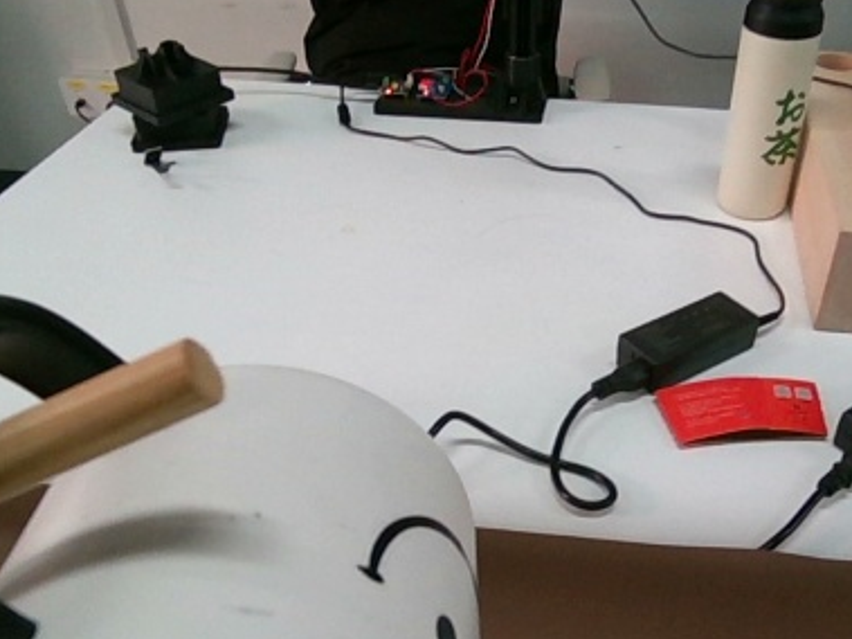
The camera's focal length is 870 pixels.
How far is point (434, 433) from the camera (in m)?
0.578
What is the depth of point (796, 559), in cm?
51.8
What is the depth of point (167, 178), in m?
0.876
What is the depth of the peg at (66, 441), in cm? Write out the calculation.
Real size ≈ 1.0 cm
Edges: (47, 398), (77, 466)
Size in pixels = √((77 - 47)² + (466 - 398)²) = 74 px
Depth = focal length · real size / size in pixels = 870 · 1.0 / 74 = 11.8 cm
